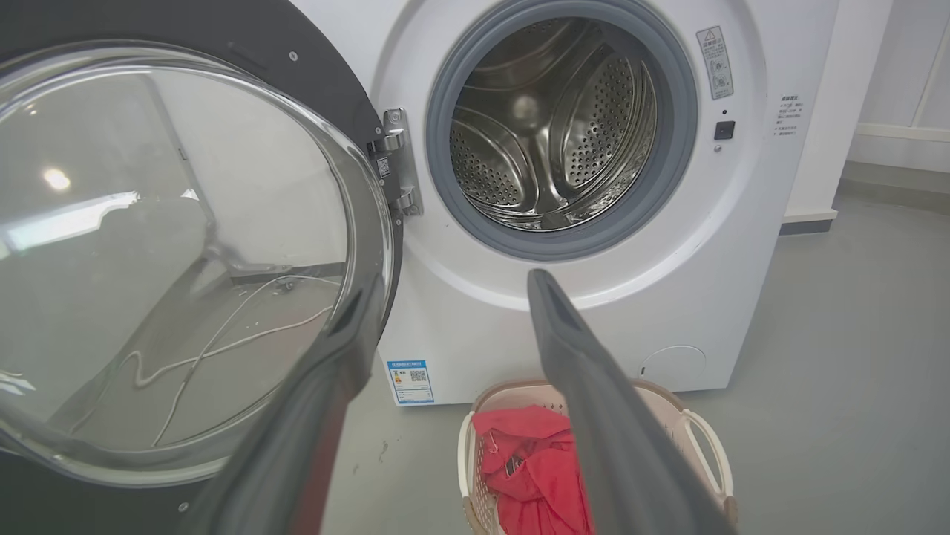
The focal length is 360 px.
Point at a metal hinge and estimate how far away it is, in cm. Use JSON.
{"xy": [390, 149], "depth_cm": 43.6}
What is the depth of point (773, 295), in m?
0.872
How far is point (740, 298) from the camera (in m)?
0.541
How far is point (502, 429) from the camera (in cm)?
48.3
